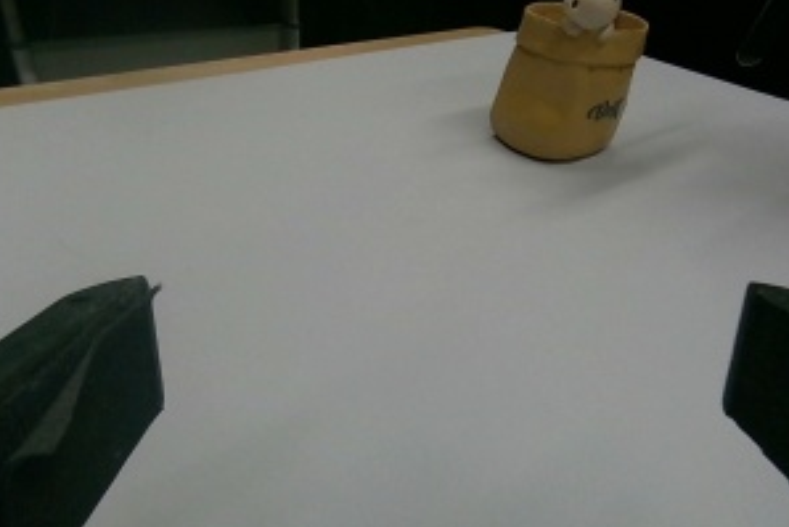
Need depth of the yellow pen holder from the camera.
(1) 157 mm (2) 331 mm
2
